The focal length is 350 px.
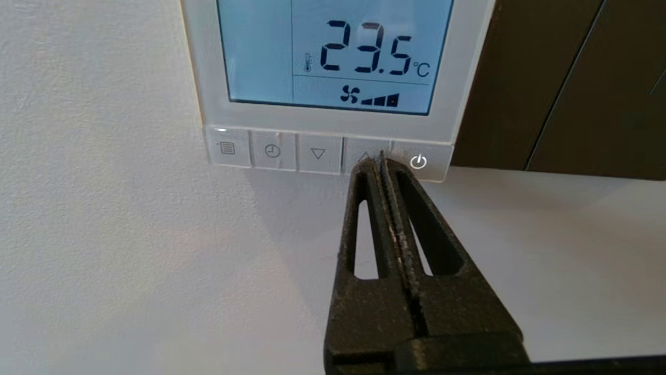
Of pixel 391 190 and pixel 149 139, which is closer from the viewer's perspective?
pixel 391 190

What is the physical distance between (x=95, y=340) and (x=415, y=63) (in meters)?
0.271

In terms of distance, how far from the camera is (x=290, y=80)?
0.108 metres

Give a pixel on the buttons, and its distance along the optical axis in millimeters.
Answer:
[329, 152], 120 millimeters

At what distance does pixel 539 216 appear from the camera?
0.545 feet

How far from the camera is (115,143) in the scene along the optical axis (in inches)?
5.94

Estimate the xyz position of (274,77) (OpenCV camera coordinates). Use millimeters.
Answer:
(-18, -33, 108)

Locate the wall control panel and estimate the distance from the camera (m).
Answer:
(469, 70), 0.103 m

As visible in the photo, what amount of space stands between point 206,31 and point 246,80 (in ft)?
0.057

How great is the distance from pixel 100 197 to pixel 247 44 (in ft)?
0.391

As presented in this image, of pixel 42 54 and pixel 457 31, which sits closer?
pixel 457 31

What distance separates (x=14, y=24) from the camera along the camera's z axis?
125 millimetres

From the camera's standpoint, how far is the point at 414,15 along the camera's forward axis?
9.6 cm

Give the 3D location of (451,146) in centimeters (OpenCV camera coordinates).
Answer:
(3.9, -1.4, 11.7)

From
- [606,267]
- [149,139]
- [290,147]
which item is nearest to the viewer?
[290,147]

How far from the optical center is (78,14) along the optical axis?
0.122 m

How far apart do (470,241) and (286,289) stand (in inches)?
4.10

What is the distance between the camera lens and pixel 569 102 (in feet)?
0.431

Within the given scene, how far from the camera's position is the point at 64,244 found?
188 millimetres
